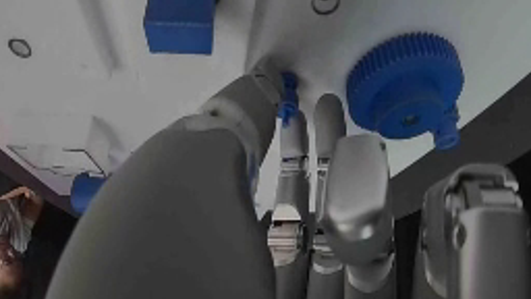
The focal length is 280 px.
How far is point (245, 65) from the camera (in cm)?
12.1
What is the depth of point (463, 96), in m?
0.138
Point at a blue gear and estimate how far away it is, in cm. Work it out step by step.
Location: (403, 82)
Opposite edges: (400, 137), (408, 33)
Size in pixels = √((408 - 400)² + (137 - 33)²) = 104 px
Real size ≈ 4.6 cm
Depth = focal length · real size / size in pixels = 280 · 4.6 / 104 = 12.4 cm
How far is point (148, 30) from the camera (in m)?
0.078
